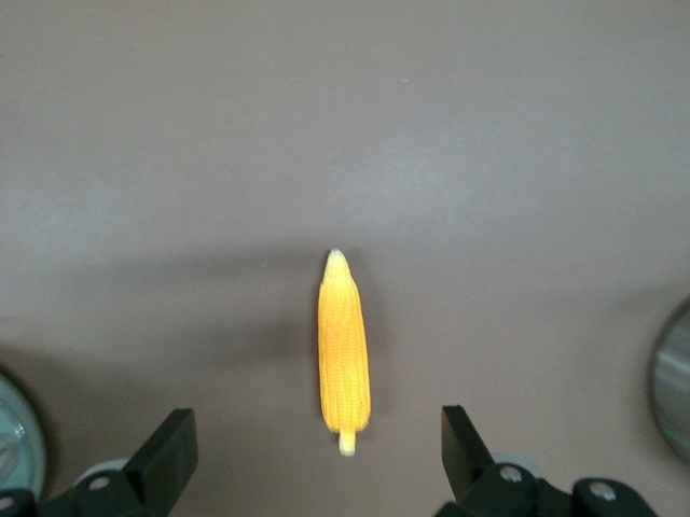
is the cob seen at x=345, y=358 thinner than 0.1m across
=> yes
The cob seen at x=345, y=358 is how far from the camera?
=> 391mm
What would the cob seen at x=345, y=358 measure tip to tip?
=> 208mm
